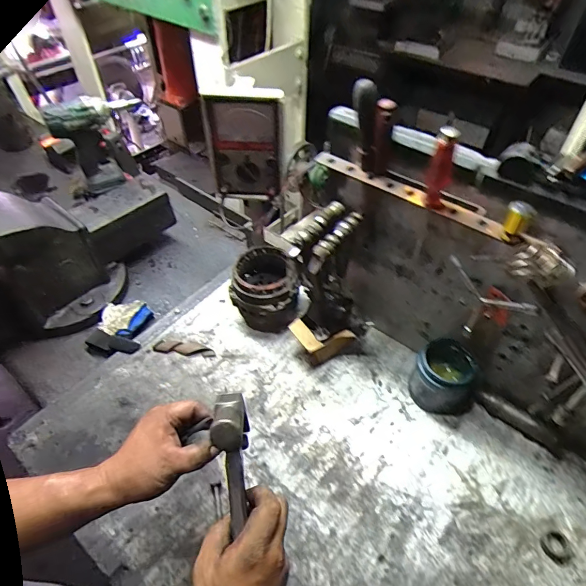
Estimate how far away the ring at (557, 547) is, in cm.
55.6
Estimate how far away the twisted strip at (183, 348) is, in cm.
78.5
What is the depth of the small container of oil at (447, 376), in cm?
69.3
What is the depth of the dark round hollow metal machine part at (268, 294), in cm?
80.5
